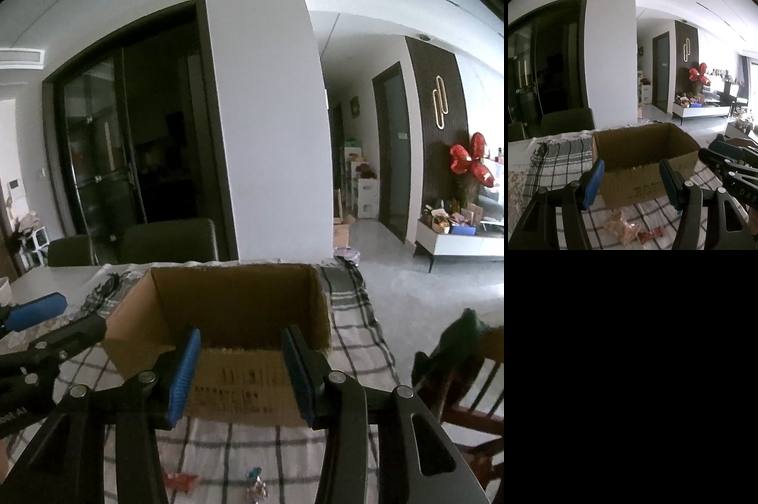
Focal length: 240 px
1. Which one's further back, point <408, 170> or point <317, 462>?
Of point <408, 170> and point <317, 462>, the one sitting further away is point <408, 170>.
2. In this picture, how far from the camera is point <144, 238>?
From where the picture was taken, point <144, 238> is about 0.77 metres away.
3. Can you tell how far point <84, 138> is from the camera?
Relative to the camera, point <84, 138> sits at a depth of 1.39 metres.
